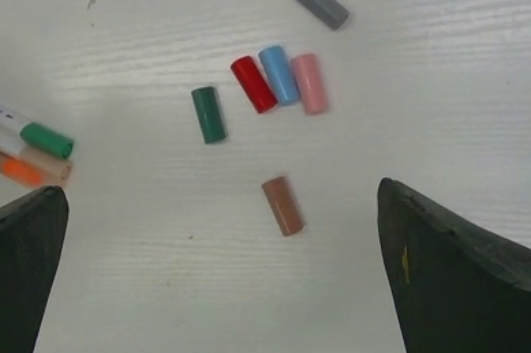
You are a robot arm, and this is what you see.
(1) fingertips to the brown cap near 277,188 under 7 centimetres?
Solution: no
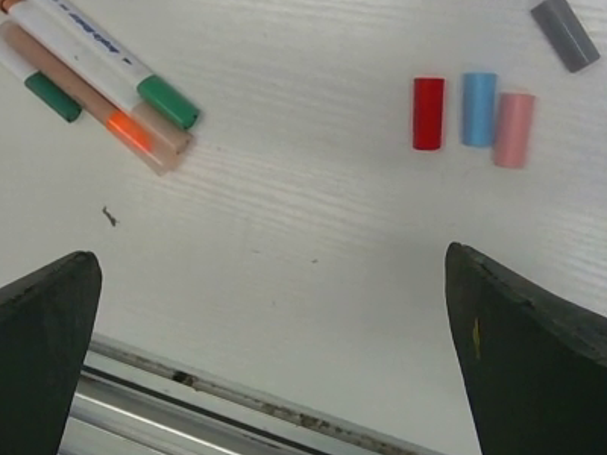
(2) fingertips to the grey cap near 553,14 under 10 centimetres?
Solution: no
